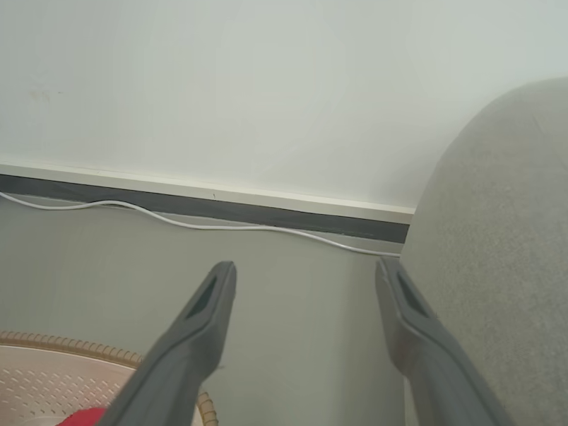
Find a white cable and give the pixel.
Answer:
(165, 219)

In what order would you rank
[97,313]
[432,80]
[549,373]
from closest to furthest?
[549,373]
[432,80]
[97,313]

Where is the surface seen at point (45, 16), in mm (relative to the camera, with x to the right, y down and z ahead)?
(-296, -244, 430)

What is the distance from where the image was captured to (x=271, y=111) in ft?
1.547

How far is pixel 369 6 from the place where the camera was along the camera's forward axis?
0.359 m

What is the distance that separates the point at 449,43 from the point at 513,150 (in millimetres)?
218

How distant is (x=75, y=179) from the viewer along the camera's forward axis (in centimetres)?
62.4

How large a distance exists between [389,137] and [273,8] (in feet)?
0.712

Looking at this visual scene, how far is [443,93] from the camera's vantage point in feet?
1.347

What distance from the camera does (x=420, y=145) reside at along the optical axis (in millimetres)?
467

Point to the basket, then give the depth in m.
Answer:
(25, 379), 0.328 m

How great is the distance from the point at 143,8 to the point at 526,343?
1.563ft

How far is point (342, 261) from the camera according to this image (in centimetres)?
54.3

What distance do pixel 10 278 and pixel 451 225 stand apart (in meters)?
0.612

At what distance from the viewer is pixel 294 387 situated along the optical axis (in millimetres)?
406

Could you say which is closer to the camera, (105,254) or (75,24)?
(75,24)

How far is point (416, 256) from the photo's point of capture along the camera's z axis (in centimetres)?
31.4

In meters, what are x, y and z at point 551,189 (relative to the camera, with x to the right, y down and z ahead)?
(0.139, -0.012, 0.172)

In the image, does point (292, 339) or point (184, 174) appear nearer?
point (292, 339)
